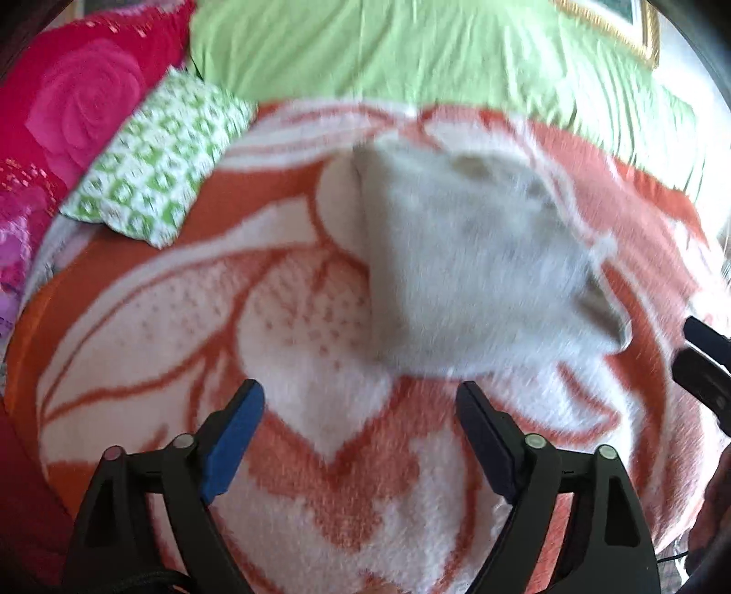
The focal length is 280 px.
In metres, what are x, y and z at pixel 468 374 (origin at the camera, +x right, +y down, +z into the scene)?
(0.087, 0.056, 0.210)

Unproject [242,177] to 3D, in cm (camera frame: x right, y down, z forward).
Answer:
(-19.1, -20.8, 39.3)

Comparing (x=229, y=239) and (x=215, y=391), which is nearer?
(x=215, y=391)

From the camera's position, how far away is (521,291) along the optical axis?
0.689ft

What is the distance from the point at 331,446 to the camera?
0.184m

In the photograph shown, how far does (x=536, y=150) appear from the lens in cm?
42.4

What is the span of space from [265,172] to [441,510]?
1.565 feet

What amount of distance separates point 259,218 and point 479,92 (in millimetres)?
476

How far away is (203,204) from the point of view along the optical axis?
370 millimetres

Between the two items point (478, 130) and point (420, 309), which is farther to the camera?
point (478, 130)

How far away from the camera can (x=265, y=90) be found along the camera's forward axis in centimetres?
43.6

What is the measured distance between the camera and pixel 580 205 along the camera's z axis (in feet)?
1.176

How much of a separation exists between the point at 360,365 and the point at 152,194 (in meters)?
0.381

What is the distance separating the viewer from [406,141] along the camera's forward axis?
414 mm

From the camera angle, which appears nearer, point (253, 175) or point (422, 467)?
point (422, 467)

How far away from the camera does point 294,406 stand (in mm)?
204

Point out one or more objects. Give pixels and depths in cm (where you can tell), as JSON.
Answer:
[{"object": "orange-and-white blanket", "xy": [320, 480], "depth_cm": 16.7}, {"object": "green sheet", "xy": [411, 50]}, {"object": "small grey garment", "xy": [466, 261], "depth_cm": 22.1}, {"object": "red rose cushion", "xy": [78, 105]}, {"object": "green-patterned pillow", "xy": [156, 165], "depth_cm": 30.6}]

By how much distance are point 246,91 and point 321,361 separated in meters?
0.574
